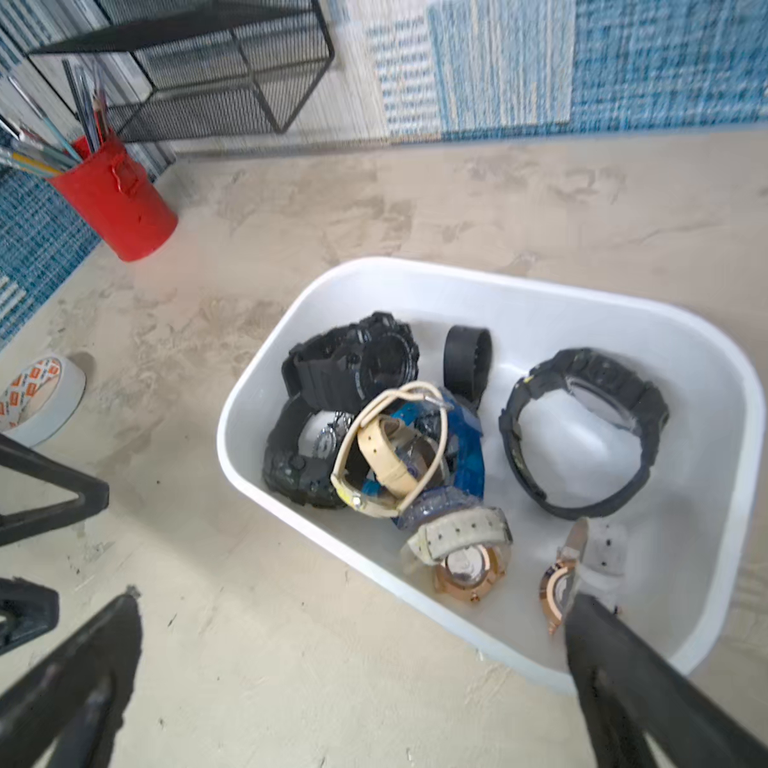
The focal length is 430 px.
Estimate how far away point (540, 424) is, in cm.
26.1
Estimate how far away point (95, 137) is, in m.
0.51
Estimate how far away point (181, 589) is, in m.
0.29
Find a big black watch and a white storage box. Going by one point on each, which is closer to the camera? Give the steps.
Big black watch: at (576, 369), depth ≈ 21.8 cm
White storage box: at (543, 315), depth ≈ 24.4 cm
Compare the depths: 21.8 < 24.4
Closer to the camera: big black watch
